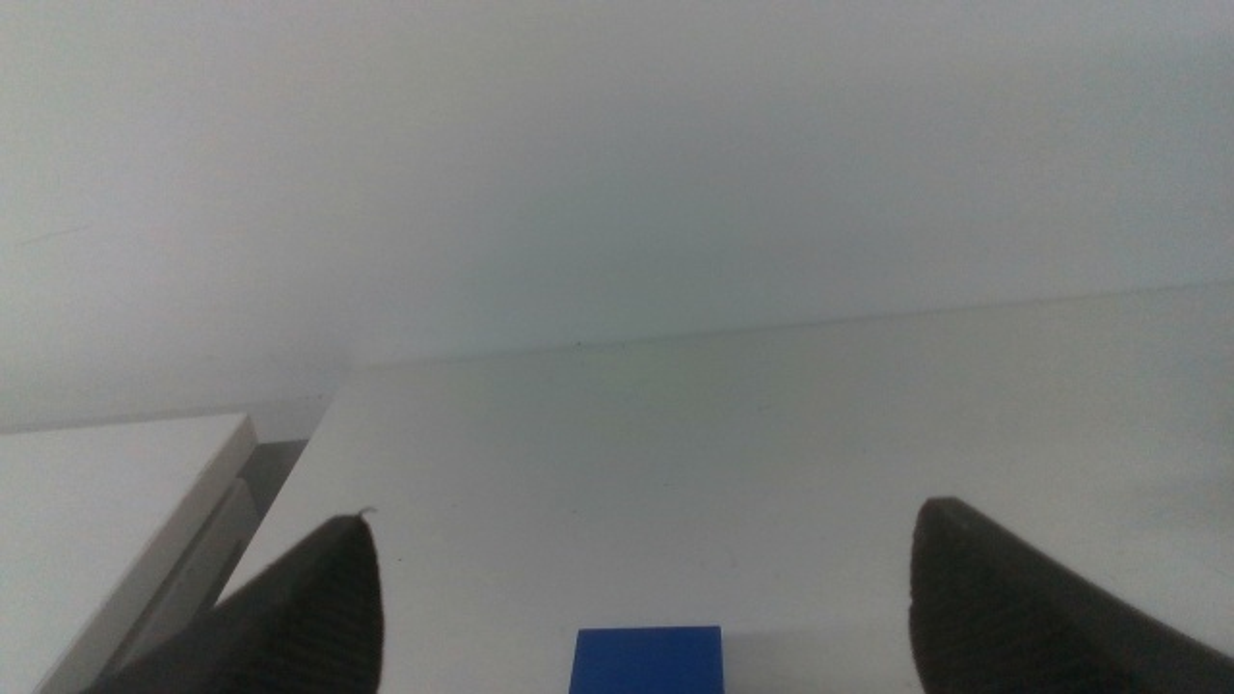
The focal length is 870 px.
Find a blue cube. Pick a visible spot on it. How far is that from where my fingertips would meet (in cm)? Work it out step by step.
Where the fingertips would meet: at (645, 574), depth ≈ 11.9 cm
Blue cube: at (648, 658), depth ≈ 29.3 cm
Forward = object depth - fingertip depth = 29.3 - 11.9 = 17.4 cm
Right of the fingertips ≈ 0.7 cm
Down from the fingertips ≈ 7.3 cm
Straight-line distance = sqrt(forward^2 + right^2 + down^2) = sqrt(17.4^2 + 0.7^2 + 7.3^2) = 18.9 cm
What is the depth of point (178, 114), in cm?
57.0
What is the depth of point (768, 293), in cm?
63.0
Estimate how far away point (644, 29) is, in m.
0.550
